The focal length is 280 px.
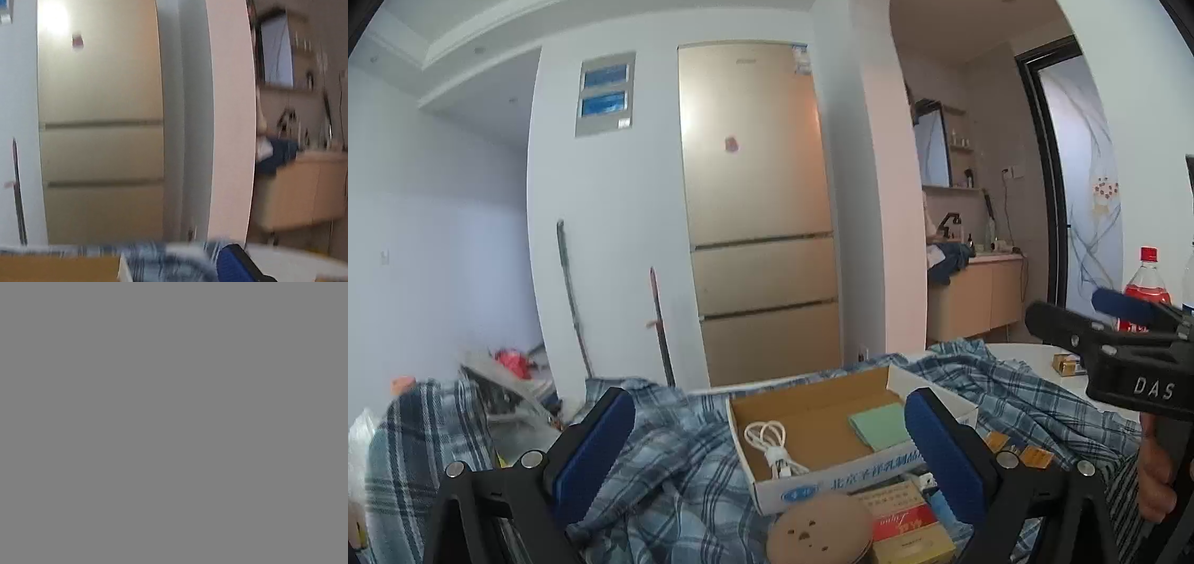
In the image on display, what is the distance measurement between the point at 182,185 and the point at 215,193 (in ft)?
1.503

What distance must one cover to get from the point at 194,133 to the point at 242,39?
1.914 feet

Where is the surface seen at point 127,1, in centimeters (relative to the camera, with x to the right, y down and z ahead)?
(-17.0, -61.1, 108.6)

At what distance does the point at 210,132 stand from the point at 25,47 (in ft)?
3.875

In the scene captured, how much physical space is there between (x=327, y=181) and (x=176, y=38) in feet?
4.198

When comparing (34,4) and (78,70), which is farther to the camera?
(34,4)

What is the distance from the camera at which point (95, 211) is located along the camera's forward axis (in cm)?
110.4

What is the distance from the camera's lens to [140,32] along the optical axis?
1.111 meters

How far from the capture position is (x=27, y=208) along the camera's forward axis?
4.910ft

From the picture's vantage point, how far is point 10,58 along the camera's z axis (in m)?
1.415

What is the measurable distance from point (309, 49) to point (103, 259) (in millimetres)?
2125

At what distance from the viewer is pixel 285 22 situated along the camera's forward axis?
1.831 meters

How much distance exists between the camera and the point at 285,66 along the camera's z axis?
1903mm

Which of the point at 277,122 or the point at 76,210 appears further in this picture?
the point at 277,122

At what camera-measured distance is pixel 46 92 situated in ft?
3.367

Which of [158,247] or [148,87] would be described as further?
[148,87]

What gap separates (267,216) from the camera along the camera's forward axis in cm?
142.9

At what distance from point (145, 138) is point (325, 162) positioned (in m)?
1.094

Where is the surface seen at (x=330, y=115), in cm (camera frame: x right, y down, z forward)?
(125.2, -21.6, 192.2)

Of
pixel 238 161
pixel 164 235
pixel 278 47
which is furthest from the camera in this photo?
pixel 278 47

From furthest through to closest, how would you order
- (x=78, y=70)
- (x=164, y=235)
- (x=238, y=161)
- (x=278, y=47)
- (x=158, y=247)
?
1. (x=278, y=47)
2. (x=164, y=235)
3. (x=238, y=161)
4. (x=78, y=70)
5. (x=158, y=247)

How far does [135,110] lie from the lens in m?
1.125

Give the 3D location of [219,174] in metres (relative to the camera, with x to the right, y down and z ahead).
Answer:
(0.226, 0.157, 1.325)
